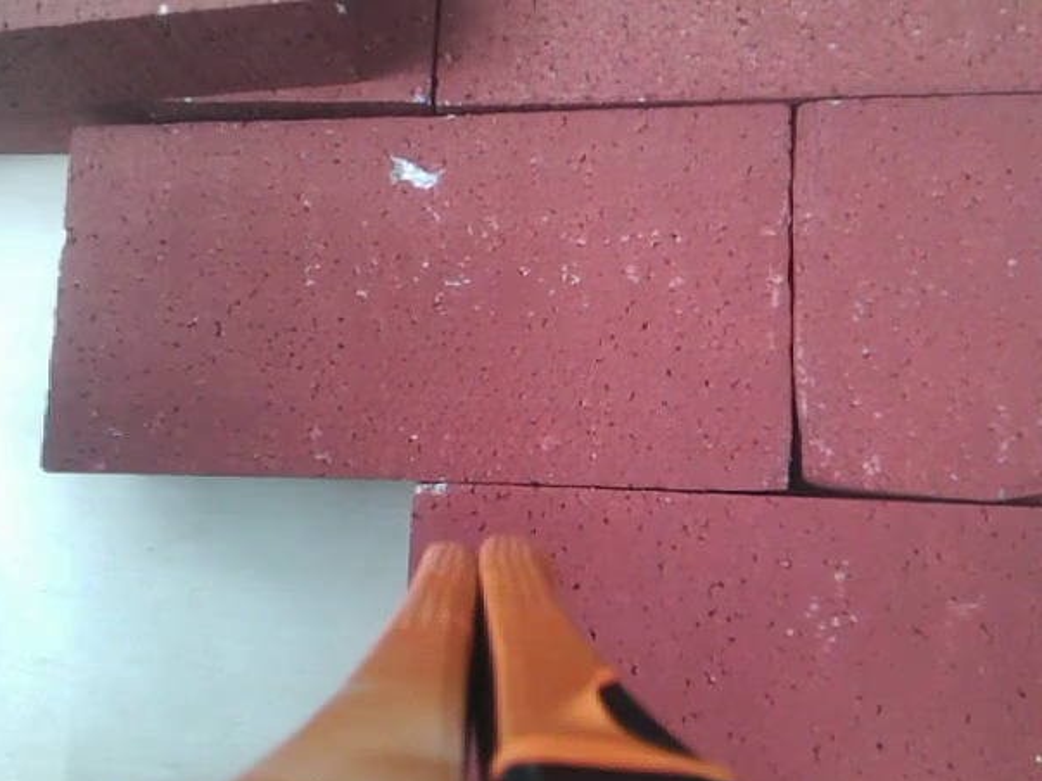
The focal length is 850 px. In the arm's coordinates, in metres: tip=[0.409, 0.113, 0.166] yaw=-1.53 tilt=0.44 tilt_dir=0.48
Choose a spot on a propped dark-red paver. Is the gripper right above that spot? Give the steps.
Propped dark-red paver: at (844, 648)
Spot straight below the gripper: (567, 505)
Offset right in the picture ≈ 0.078 m
Offset up in the picture ≈ -0.036 m
Picture right, in the arm's axes = (cos(yaw), sin(yaw)) = (cos(-1.53), sin(-1.53)) = (0.041, -0.999)
Picture up, in the arm's axes = (-sin(yaw), cos(yaw)) = (0.999, 0.041)
Move = offset right × picture right + offset up × picture up = 0.078 × (0.041, -0.999) + (-0.036) × (0.999, 0.041) = (-0.033, -0.079) m
Goal = tip + move = (0.409, 0.113) + (-0.033, -0.079) = (0.376, 0.034) m
Distance to move = √((-0.033)² + (-0.079)²) = 0.086 m
Lined up (within 0.02 m)? 0.086 ≥ 0.02, so no
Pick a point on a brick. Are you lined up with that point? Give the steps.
Brick: at (916, 190)
Spot straight below the gripper: (567, 505)
Offset right in the picture ≈ 0.100 m
Offset up in the picture ≈ 0.094 m
Picture right, in the arm's axes = (cos(yaw), sin(yaw)) = (cos(-1.53), sin(-1.53)) = (0.041, -0.999)
Picture up, in the arm's axes = (-sin(yaw), cos(yaw)) = (0.999, 0.041)
Move = offset right × picture right + offset up × picture up = 0.100 × (0.041, -0.999) + 0.094 × (0.999, 0.041) = (0.098, -0.096) m
Goal = tip + move = (0.409, 0.113) + (0.098, -0.096) = (0.507, 0.017) m
Distance to move = √(0.098² + (-0.096)²) = 0.137 m
Lined up (within 0.02 m)? 0.137 ≥ 0.02, so no
